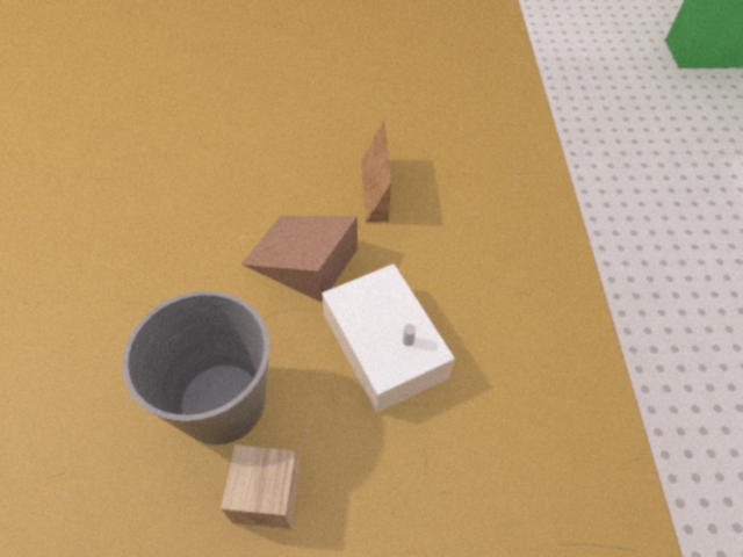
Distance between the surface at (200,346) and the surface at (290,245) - 0.105 m
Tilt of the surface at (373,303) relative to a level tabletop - 0°
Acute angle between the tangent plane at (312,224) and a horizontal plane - 30°
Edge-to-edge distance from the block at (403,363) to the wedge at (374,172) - 0.063 m
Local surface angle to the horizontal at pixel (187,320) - 80°
